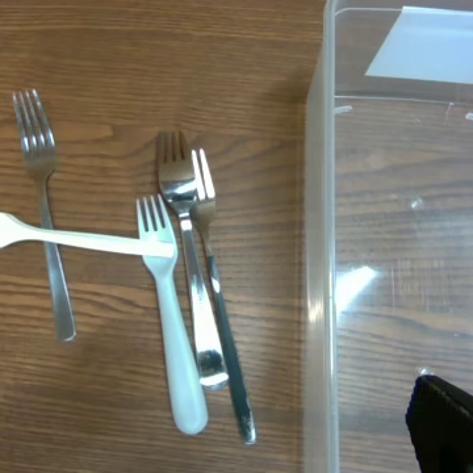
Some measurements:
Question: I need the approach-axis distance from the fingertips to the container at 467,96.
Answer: Counting only the direction the gripper points, the container at 467,96 is ahead of the jaw tips by 11 in.

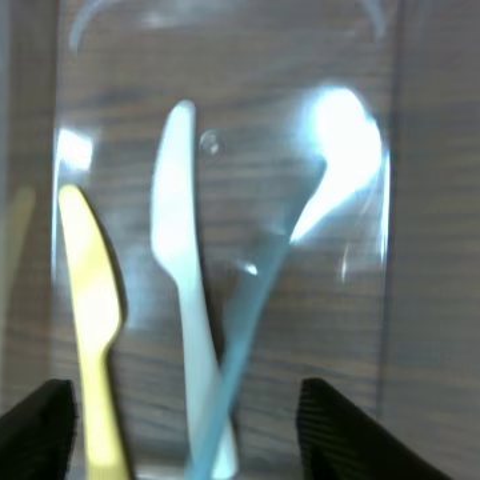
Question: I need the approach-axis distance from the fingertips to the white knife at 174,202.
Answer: Counting only the direction the gripper points, the white knife at 174,202 is ahead of the jaw tips by 5 in.

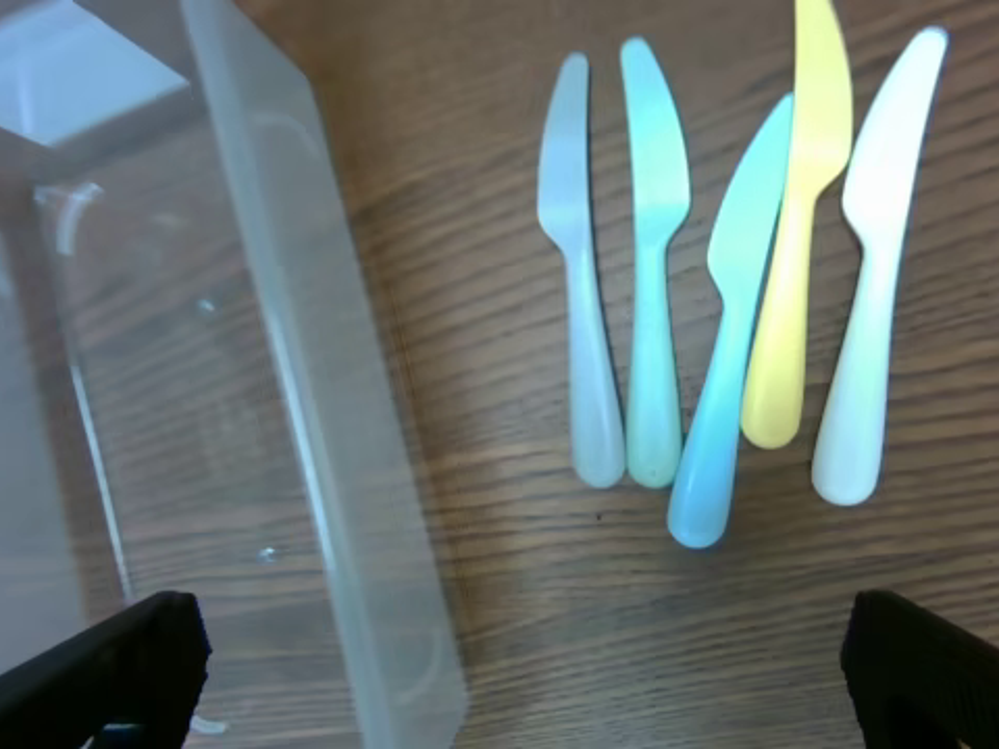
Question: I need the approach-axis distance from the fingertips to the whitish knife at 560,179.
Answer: Counting only the direction the gripper points, the whitish knife at 560,179 is ahead of the jaw tips by 8 in.

